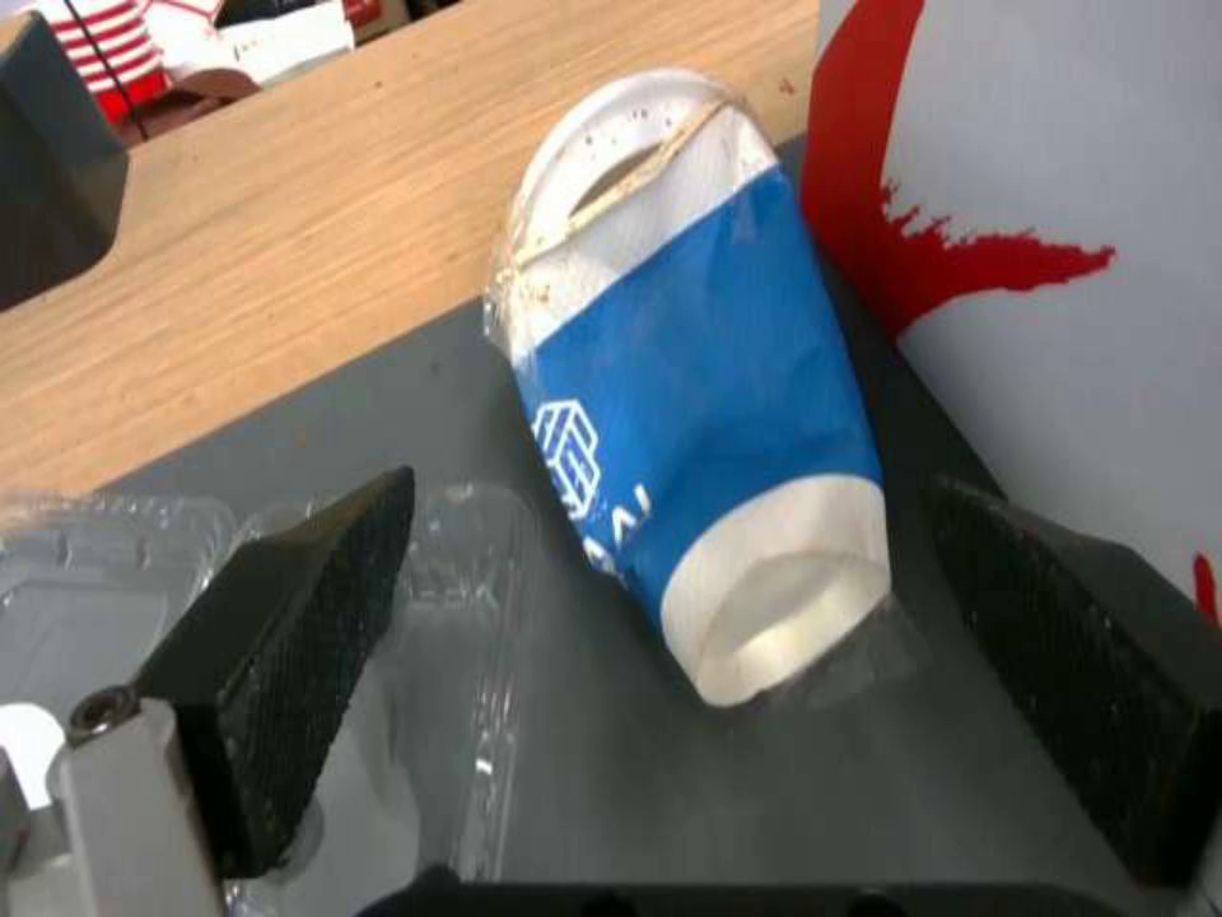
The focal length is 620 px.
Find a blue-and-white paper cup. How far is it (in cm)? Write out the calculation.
Location: (694, 382)
Edge pixels: (540, 452), (839, 323)
Size in the image = sqrt((839 - 540)^2 + (452 - 323)^2) = 326 px
Real size: about 8.8 cm
Depth = focal length * real size / size in the image = 620 * 8.8 / 326 = 16.7 cm
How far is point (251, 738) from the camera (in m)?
0.073
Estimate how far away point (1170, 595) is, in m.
0.080
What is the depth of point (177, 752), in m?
0.066
